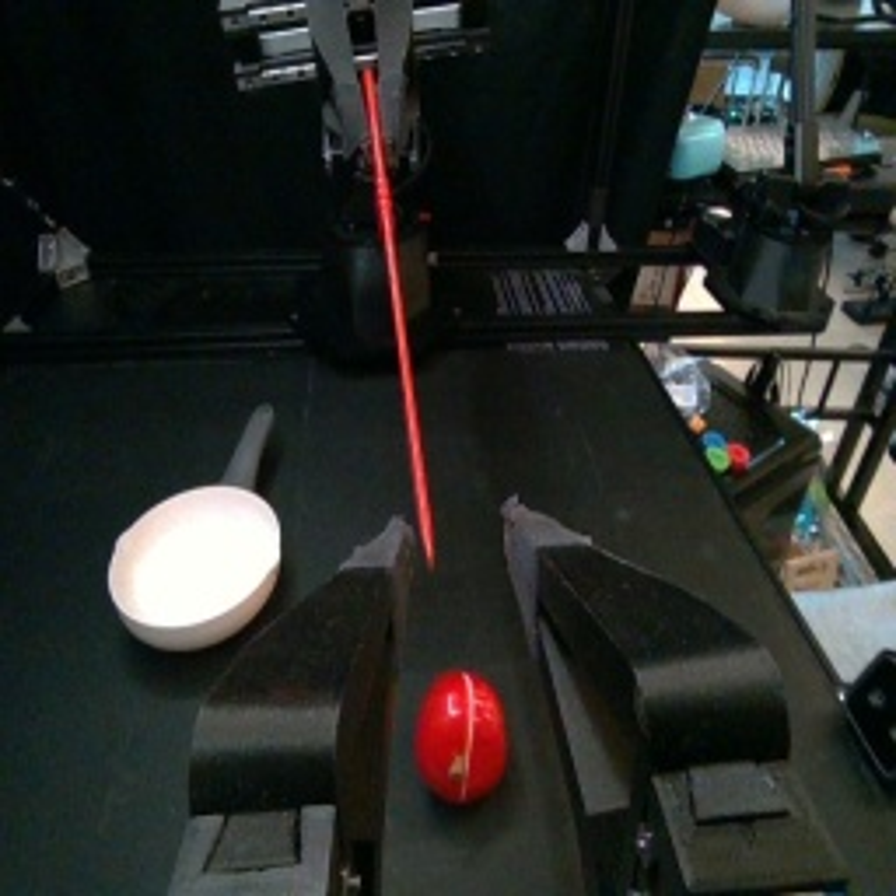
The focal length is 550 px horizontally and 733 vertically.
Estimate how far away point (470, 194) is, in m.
0.803
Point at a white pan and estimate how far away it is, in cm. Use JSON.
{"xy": [197, 561], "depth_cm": 42.2}
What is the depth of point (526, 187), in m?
0.811
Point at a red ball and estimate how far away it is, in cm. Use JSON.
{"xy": [460, 733], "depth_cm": 29.6}
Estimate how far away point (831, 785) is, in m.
0.329
